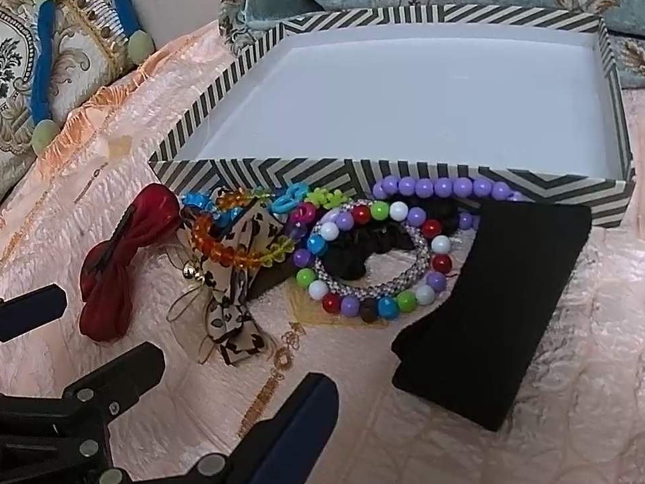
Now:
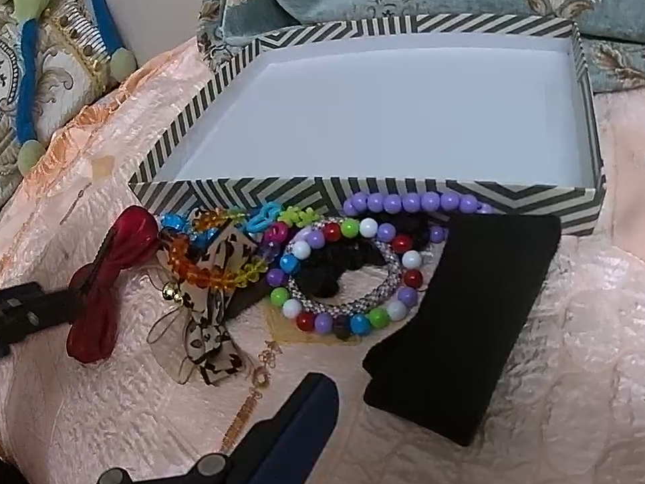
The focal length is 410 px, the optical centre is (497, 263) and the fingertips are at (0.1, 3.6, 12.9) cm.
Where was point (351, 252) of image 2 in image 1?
[379, 235]
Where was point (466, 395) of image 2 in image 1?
[495, 381]
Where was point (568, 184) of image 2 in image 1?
[598, 175]
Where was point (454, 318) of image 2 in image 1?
[485, 303]
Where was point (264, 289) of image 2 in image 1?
[289, 269]
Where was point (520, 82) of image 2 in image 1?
[546, 75]
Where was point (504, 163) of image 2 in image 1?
[533, 151]
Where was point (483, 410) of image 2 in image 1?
[512, 396]
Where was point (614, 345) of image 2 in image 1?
[639, 335]
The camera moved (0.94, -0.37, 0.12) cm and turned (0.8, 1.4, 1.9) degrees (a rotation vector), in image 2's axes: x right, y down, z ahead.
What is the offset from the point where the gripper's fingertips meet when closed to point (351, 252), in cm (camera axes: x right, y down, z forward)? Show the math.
Match in image 1: (379, 235)
Lens distortion: too large to triangulate
Estimated depth ~ 19.9 cm
Right of the camera ~ -7.4 cm
Down from the camera ~ -0.6 cm
Offset = (right, down, depth) - fingertips = (-7.4, -0.6, 19.9) - (0.1, 3.6, 12.9) = (-7.5, -4.2, 7.0) cm
Between the fingers? no
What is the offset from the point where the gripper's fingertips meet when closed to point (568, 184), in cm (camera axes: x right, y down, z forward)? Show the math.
Match in image 1: (598, 175)
Lens distortion: too large to triangulate
Estimated depth ~ 24.7 cm
Right of the camera ~ 4.4 cm
Down from the camera ~ -4.9 cm
Offset = (right, down, depth) - fingertips = (4.4, -4.9, 24.7) - (0.1, 3.6, 12.9) = (4.3, -8.5, 11.8) cm
Between the fingers? no
